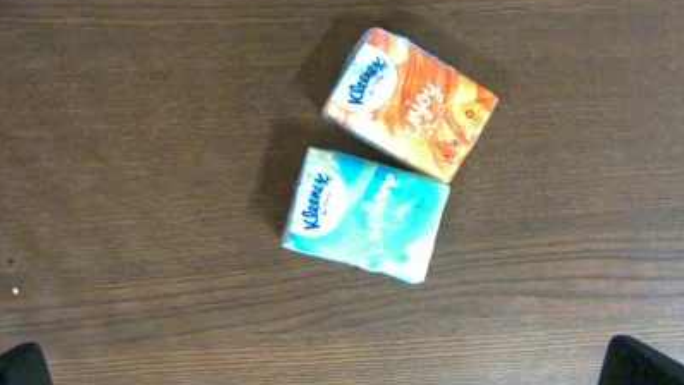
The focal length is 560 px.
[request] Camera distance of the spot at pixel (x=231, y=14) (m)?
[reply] Approximately 0.300 meters
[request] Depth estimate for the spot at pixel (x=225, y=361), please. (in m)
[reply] Approximately 0.298 meters
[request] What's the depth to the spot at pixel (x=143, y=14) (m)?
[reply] Approximately 0.296 meters
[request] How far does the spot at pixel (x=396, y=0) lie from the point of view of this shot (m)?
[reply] Approximately 0.307 meters
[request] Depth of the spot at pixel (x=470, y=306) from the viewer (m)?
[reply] Approximately 0.309 meters
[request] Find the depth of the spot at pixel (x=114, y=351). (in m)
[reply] Approximately 0.294 meters
